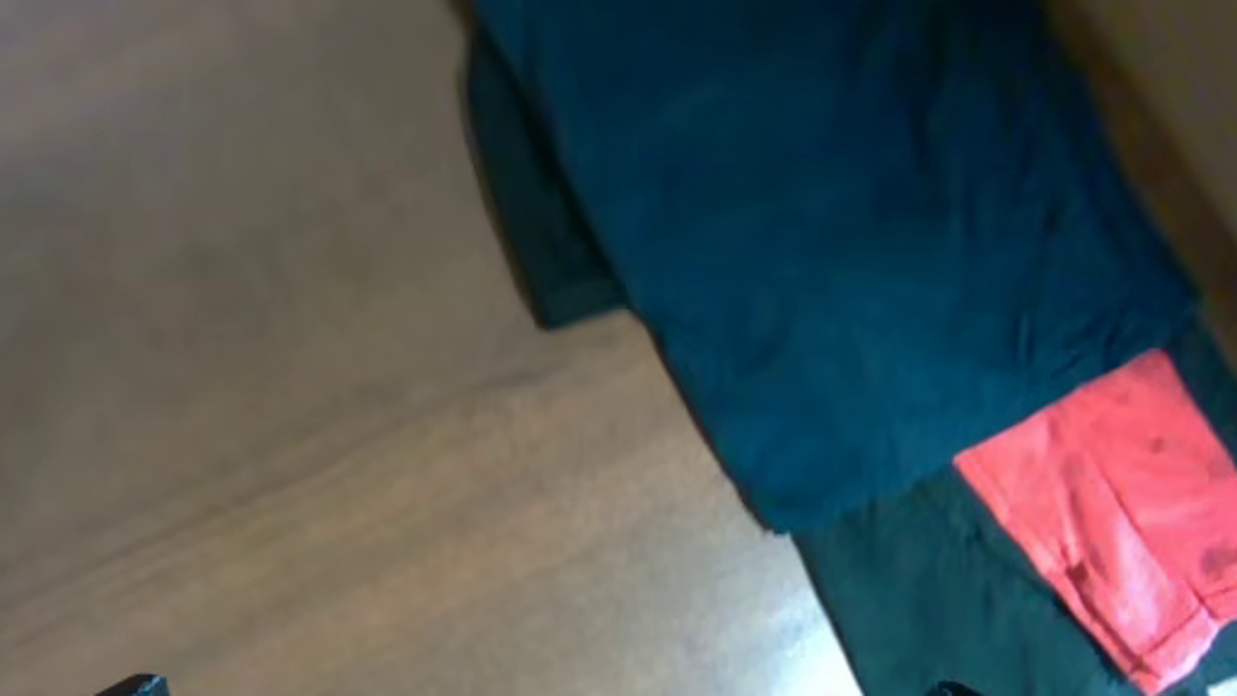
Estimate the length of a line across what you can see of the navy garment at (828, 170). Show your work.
Physical size ≈ 31.4 cm
Endpoints: (621, 282), (1060, 47)
Size in pixels = sqrt((1060 - 621)^2 + (282 - 47)^2) = 498 px
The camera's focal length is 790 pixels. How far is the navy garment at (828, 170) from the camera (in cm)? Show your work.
Depth = focal length * physical size / size in pixels = 790 * 31.4 / 498 = 49.8 cm
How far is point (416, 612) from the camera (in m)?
0.445
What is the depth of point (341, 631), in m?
0.443
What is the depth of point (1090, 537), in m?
0.434
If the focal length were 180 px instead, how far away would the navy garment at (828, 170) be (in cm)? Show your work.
Depth = focal length * physical size / size in pixels = 180 * 31.4 / 498 = 11.3 cm
